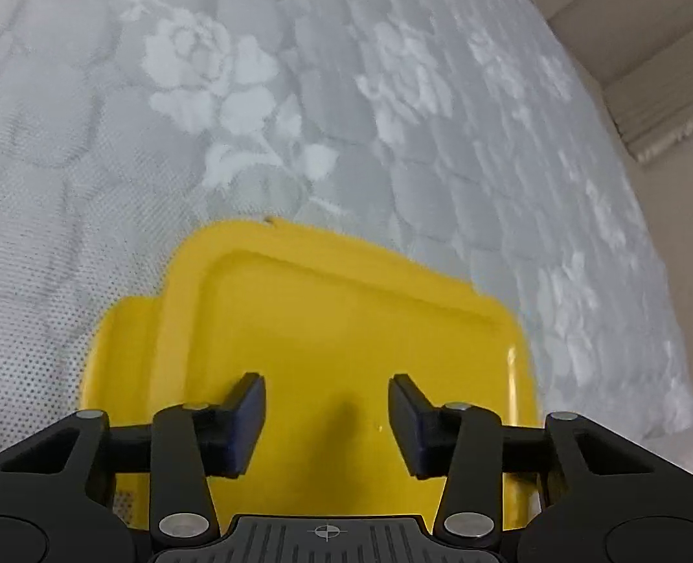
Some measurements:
Which object lies further away from the lens, pixel (56, 458) or the grey flowered mattress at pixel (131, 67)? Answer in a sentence.
Of the two, pixel (56, 458) and the grey flowered mattress at pixel (131, 67), the farther is the grey flowered mattress at pixel (131, 67).

Pixel (611, 9) is how far from the camera in cm? Roughly is fine. Answer in a sentence.
The distance between the lens and pixel (611, 9) is 127cm.

I want to know how far pixel (640, 469) is from the grey flowered mattress at pixel (131, 67). Give it in cm. Roughly is fine. Answer in a sentence.
Going straight from pixel (640, 469) to the grey flowered mattress at pixel (131, 67) covers 31cm.

What's the camera's distance to pixel (681, 396) in cm? Roughly is fine. Answer in a sentence.
The camera is separated from pixel (681, 396) by 62cm.

